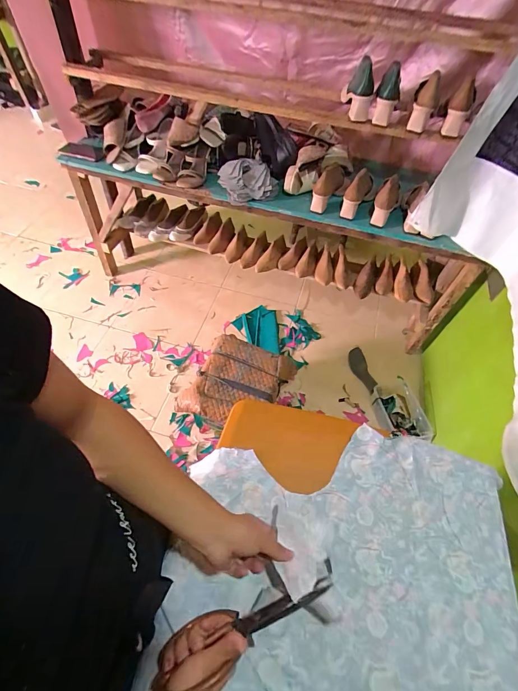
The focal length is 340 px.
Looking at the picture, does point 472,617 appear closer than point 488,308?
Yes

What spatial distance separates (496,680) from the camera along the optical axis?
1.424ft

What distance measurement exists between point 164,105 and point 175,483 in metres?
1.337

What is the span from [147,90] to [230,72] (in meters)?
0.333

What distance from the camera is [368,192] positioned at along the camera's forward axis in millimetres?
1167

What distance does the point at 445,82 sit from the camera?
3.572 feet

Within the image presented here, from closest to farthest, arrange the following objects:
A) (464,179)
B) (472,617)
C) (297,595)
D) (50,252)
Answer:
(297,595), (472,617), (464,179), (50,252)

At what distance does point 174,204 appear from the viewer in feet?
5.414

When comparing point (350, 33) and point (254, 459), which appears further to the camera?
point (350, 33)

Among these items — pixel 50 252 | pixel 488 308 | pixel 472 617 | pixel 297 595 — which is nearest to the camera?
pixel 297 595

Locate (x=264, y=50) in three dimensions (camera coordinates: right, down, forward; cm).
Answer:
(1.9, -107.1, 122.7)

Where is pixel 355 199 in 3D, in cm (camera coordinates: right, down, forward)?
(31.2, -47.1, 109.0)

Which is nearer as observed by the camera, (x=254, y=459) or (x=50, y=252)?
(x=254, y=459)

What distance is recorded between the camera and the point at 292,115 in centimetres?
109.3

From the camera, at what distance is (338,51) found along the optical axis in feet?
3.810

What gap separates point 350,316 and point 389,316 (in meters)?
0.198

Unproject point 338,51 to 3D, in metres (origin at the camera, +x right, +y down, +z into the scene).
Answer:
(0.274, -1.013, 1.167)

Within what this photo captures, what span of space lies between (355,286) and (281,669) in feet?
4.370

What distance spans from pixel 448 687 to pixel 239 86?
67.53 inches

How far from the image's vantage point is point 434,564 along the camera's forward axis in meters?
0.503

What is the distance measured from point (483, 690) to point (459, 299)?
117.1cm

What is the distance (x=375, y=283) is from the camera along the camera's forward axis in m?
1.472

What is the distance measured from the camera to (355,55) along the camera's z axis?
1.165 m
